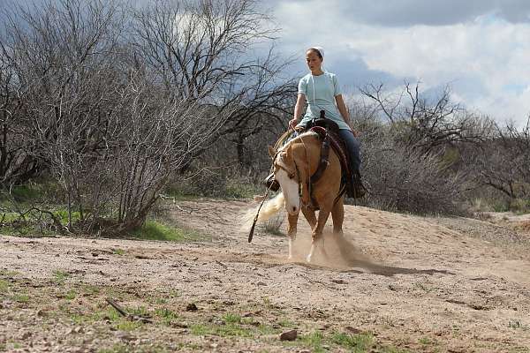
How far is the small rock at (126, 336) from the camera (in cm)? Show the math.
Edge pixels: (115, 333), (136, 338)
Physical size: about 13.7 cm
Size in the image = sqrt((136 - 115)^2 + (338 - 333)^2) = 22 px
Focal length: about 1290 px
Distance from the camera = focal length * physical size / size in the image = 1290 * 13.7 / 22 = 803.3 cm
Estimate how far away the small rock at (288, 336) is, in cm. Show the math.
Edge pixels: (279, 337), (297, 334)
Physical size: about 13.0 cm
Size in the image = sqrt((297 - 279)^2 + (337 - 334)^2) = 18 px
Distance from the camera = focal length * physical size / size in the image = 1290 * 13.0 / 18 = 931.7 cm
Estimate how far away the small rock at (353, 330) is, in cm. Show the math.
Edge pixels: (345, 326), (360, 332)
Physical size: about 12.7 cm
Size in the image = sqrt((360 - 345)^2 + (332 - 326)^2) = 16 px
Distance from the camera = focal length * physical size / size in the image = 1290 * 12.7 / 16 = 1023.9 cm
